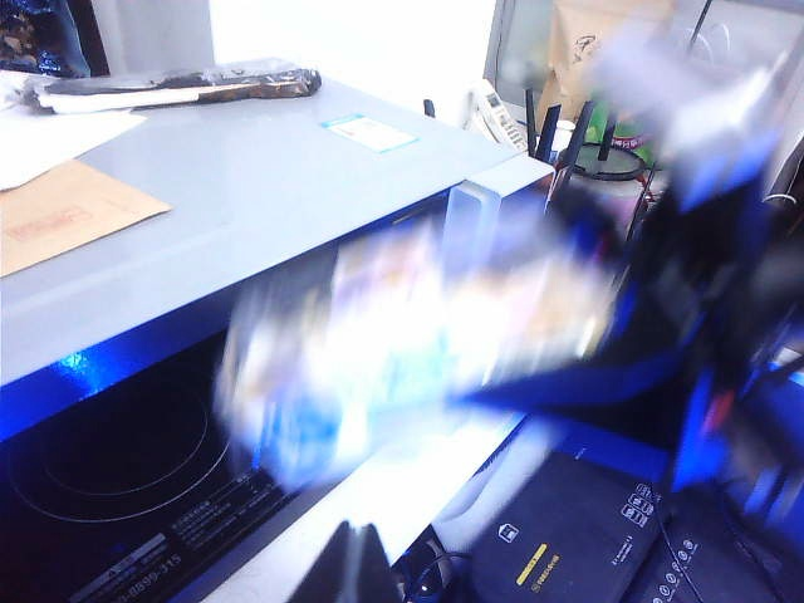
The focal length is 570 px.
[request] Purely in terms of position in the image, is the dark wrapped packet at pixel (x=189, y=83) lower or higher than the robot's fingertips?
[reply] Higher.
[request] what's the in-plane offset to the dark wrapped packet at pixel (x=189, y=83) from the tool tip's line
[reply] 163 mm to the left / 14 mm up.
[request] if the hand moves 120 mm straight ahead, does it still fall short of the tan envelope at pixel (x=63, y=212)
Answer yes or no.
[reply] Yes.
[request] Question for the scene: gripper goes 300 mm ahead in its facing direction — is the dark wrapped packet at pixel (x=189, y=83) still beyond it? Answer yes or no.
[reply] Yes.
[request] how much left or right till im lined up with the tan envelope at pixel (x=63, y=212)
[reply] 164 mm to the left.
